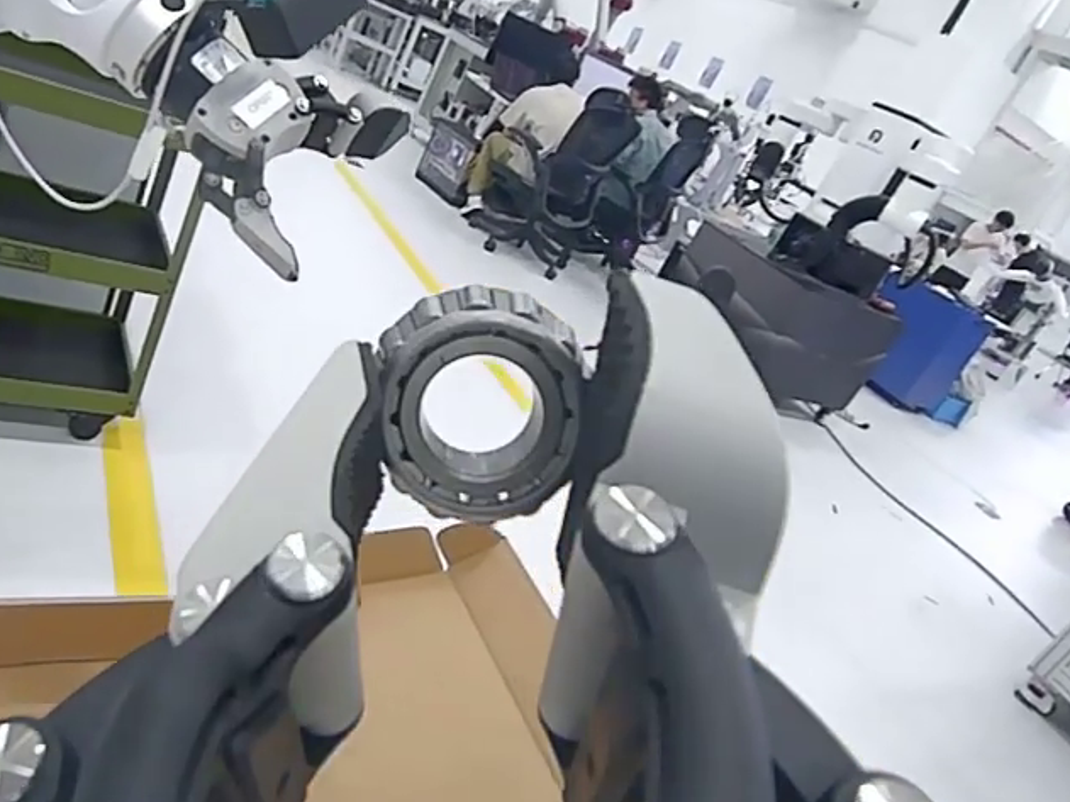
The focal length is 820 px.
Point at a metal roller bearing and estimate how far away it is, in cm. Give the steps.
Pixel: (480, 319)
Edges: (475, 285), (492, 520)
Span in the image = √((492 - 475)² + (520 - 285)²) = 236 px
True span ≈ 3.7 cm
Distance = focal length × true span / span in the image = 820 × 3.7 / 236 = 12.9 cm
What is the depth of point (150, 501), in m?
1.61
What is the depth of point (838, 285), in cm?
333.8
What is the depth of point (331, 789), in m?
0.56
